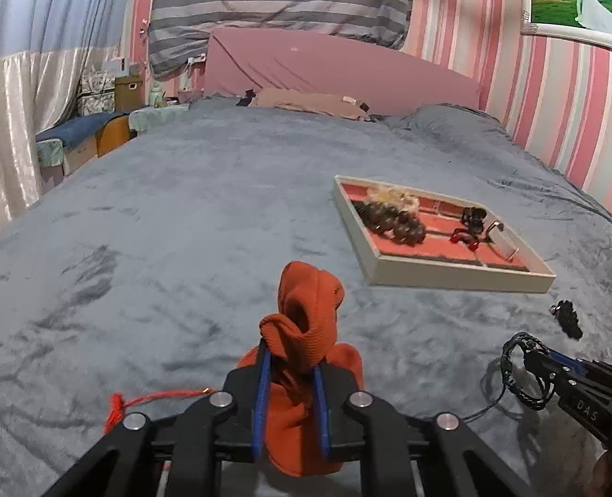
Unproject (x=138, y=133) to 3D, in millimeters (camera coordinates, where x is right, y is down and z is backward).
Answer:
(-1069, -772, -1517)

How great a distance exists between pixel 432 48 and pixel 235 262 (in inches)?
90.43

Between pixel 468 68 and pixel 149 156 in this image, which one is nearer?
pixel 149 156

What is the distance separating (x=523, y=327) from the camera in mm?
259

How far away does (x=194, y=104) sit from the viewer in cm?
141.6

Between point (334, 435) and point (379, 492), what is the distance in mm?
22

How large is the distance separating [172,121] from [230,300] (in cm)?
103.1

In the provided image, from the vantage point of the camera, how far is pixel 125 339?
0.594ft

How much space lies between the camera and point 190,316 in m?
0.215

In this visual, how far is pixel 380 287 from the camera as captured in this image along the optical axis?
28.5 cm

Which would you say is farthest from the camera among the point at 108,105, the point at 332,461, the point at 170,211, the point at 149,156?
the point at 108,105

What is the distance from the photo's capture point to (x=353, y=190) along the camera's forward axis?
0.475 m

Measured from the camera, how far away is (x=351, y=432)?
6.3 centimetres

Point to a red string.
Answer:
(116, 409)

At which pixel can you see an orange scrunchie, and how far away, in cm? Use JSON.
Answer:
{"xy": [312, 309], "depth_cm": 10.1}

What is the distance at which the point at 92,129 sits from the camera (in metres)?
1.236

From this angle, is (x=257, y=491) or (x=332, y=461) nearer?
(x=332, y=461)

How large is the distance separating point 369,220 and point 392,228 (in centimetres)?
3.4

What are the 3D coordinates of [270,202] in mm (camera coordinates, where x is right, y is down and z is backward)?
(-52, -68, -416)
